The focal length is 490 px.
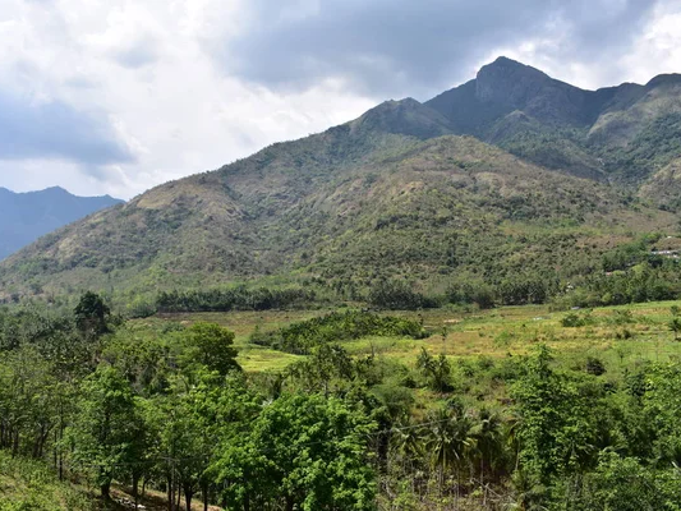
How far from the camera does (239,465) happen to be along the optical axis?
26830 mm

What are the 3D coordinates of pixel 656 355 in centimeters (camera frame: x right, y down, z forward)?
(4438, 1420, 7038)

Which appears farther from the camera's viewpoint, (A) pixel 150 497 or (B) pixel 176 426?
(A) pixel 150 497

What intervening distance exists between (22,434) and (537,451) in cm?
4082

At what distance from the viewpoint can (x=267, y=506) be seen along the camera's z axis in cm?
3194

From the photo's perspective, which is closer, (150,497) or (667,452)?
(667,452)

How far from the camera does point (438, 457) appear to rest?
147 ft

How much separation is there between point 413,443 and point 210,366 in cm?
2749

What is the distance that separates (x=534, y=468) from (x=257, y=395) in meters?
18.1

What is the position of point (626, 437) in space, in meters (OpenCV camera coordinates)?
(22.87, 14.61, 39.92)

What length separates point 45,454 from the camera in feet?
149

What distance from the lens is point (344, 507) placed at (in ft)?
83.2

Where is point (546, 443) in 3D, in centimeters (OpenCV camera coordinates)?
(1247, 1148, 3015)

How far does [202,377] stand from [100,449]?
8.35 meters

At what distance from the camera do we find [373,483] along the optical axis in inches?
1025

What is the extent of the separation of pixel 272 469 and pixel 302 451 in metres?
2.30

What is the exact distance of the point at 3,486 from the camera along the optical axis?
85.9ft

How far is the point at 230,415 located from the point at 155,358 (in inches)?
1963

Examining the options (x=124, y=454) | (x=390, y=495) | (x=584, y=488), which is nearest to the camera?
(x=584, y=488)

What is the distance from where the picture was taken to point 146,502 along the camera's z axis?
39.7 meters

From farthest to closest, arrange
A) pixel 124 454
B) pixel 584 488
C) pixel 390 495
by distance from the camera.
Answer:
pixel 390 495 > pixel 124 454 > pixel 584 488

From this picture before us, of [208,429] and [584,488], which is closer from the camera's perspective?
[584,488]

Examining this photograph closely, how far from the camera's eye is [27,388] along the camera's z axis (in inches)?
1473
